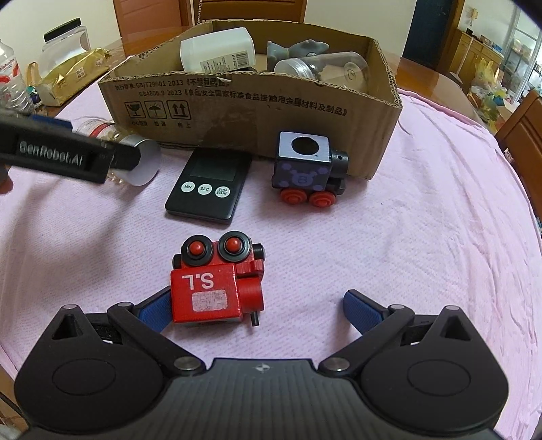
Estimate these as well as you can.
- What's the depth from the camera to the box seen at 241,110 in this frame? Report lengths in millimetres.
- That's 168 millimetres.
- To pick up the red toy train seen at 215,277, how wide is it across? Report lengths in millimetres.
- Something like 49 millimetres.
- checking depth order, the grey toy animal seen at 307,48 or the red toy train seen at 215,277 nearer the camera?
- The red toy train sits closer.
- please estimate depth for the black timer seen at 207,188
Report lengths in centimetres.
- It's roughly 18.2 centimetres from the lens.
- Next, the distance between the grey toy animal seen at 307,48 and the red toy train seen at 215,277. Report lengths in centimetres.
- About 26.2 centimetres, straight-line.
